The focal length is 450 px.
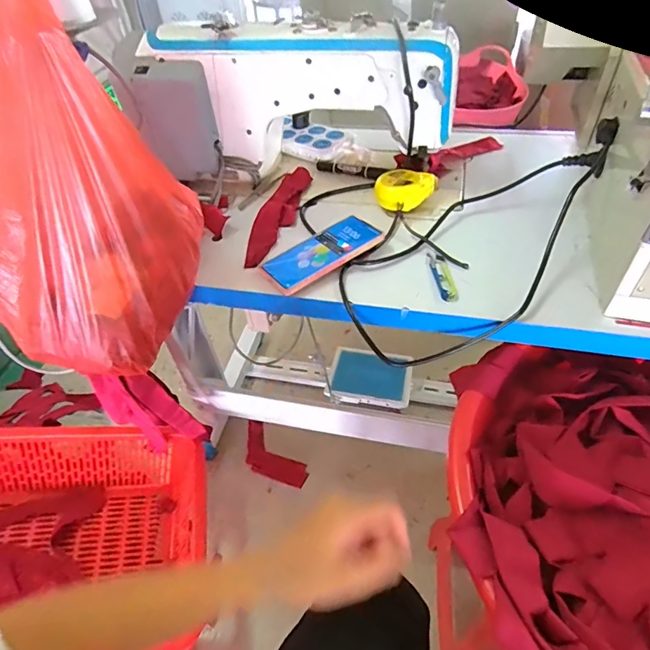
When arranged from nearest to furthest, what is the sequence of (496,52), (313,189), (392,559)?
(392,559) < (313,189) < (496,52)

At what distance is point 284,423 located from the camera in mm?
1143

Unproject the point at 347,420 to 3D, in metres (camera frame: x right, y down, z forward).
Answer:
(0.055, 0.239, 1.116)

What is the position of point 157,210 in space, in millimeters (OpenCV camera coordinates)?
(-201, -137, 536)

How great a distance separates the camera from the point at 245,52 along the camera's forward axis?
0.626 m

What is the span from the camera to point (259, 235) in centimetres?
66.9

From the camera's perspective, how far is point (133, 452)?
109.3cm

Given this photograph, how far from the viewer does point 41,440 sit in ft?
3.320

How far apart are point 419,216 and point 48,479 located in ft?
3.405

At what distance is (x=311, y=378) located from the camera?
1365mm

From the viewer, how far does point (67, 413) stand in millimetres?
1272

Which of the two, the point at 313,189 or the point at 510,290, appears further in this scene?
the point at 313,189

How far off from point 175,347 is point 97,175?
0.608 meters

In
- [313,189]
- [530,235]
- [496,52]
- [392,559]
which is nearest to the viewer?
[392,559]

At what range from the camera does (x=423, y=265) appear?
0.604 m

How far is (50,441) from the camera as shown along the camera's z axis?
3.348 feet

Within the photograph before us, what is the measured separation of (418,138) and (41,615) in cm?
69.8

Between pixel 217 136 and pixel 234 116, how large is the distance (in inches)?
1.83

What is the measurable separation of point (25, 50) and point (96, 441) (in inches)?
34.15

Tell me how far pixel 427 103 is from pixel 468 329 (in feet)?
1.069

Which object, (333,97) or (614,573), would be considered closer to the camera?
(614,573)

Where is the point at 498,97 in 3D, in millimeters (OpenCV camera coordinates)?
(569, -744, 1465)

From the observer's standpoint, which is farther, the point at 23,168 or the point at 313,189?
the point at 313,189
